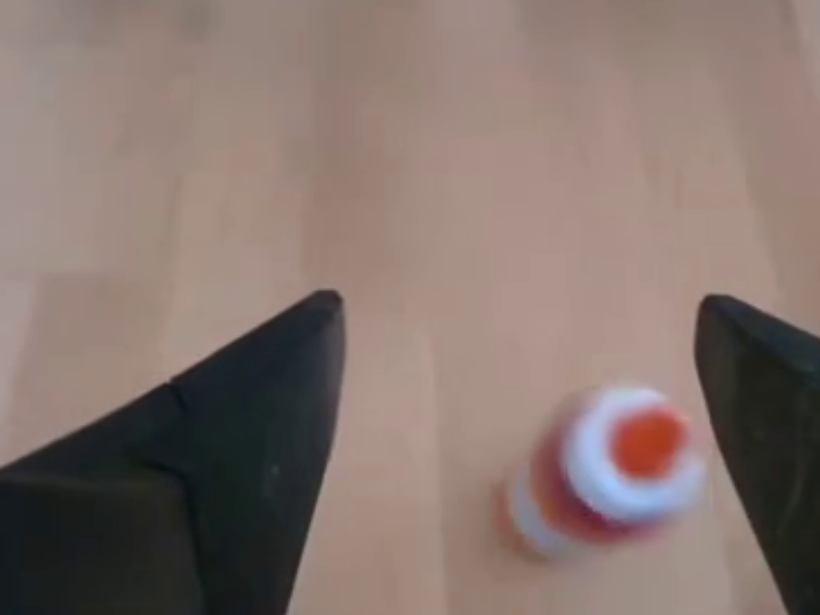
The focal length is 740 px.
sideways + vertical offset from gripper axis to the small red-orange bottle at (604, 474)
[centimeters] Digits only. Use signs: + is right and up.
2.3, -5.5
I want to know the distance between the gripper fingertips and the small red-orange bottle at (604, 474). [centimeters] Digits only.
7.0
